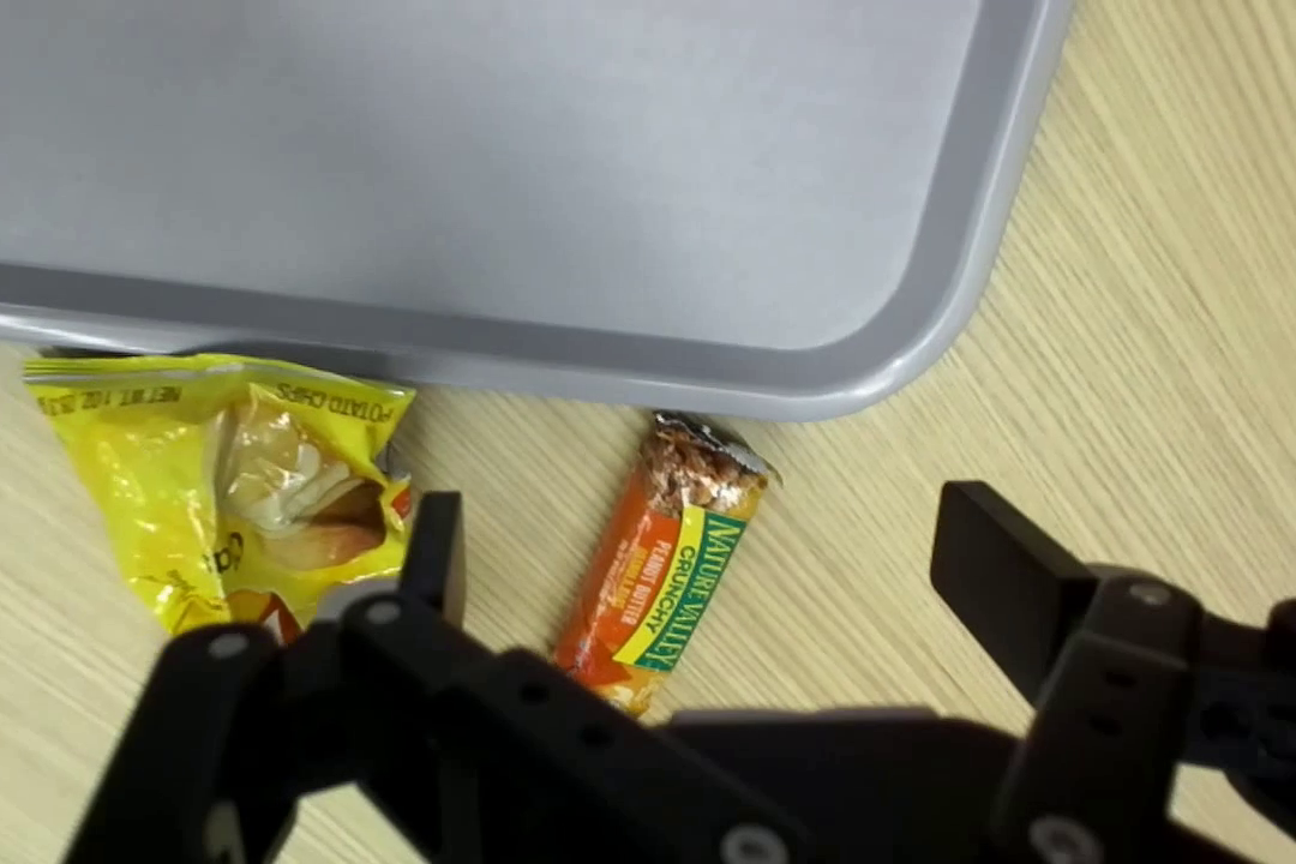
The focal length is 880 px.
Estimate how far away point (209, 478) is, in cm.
25.7
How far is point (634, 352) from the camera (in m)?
0.292
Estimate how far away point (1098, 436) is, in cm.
32.5
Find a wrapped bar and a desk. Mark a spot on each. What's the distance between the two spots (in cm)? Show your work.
Wrapped bar: at (665, 565), depth ≈ 30.5 cm
Desk: at (1139, 359), depth ≈ 31.4 cm
Gap in the image plane ≈ 18.6 cm
Depth gap = 31.4 − 30.5 = 0.9 cm
Total distance = √(gap in the image plane² + depth gap²) = √(18.6² + 0.9²) = 18.6 cm
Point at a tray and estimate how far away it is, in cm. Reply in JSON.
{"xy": [480, 180], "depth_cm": 27.4}
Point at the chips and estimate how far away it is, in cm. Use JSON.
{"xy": [240, 480], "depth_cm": 26.4}
